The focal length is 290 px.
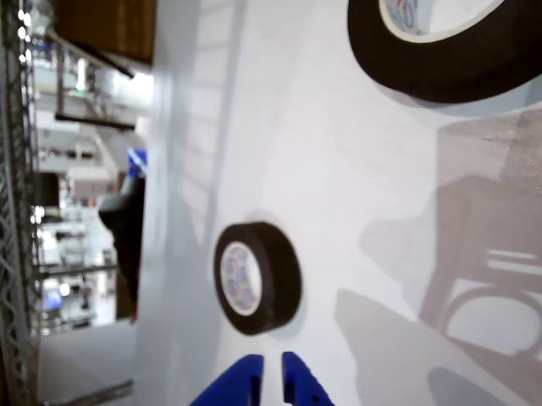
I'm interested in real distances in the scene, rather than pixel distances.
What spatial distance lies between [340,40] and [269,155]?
0.073 m

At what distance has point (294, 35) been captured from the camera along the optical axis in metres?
0.160

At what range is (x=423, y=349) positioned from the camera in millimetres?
112

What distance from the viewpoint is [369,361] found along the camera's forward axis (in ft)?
0.435

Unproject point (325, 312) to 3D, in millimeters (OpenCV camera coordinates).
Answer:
(29, 55, 154)

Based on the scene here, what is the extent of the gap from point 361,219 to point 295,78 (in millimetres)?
86

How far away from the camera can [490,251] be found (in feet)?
0.305

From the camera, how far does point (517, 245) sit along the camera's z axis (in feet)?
0.286

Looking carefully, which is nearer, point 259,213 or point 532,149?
point 532,149

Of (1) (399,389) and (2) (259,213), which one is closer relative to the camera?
(1) (399,389)

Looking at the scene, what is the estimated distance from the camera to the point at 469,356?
99 millimetres

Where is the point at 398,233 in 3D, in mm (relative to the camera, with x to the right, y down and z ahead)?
(51, 10, 118)

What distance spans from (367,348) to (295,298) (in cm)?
4.4

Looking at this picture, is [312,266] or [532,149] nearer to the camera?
[532,149]

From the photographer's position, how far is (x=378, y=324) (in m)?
0.128

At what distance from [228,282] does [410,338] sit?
11.5cm

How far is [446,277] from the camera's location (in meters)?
0.104
